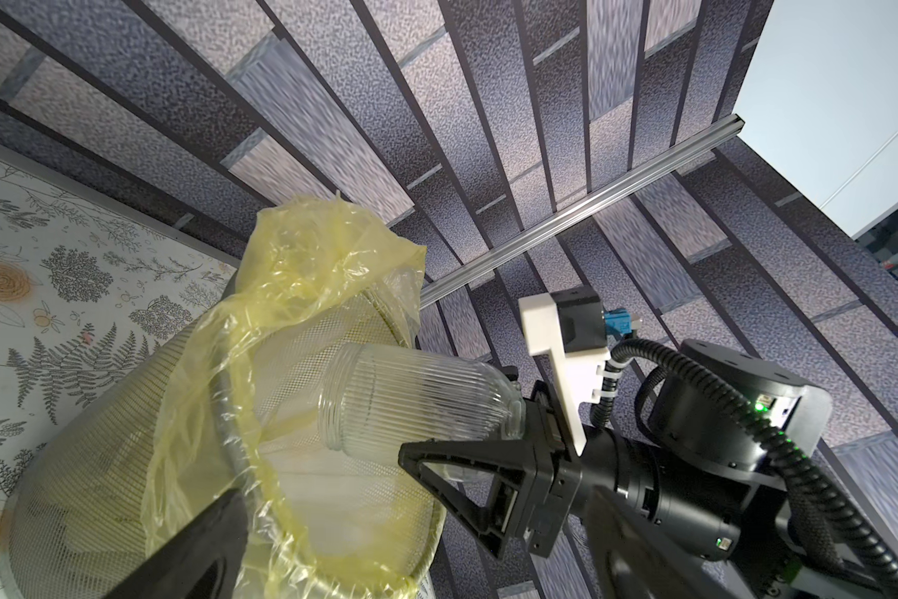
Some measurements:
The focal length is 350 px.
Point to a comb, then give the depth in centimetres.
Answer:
I'd need a view that shows the comb, and this one doesn't.
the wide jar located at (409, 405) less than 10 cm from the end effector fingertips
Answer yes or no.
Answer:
No.
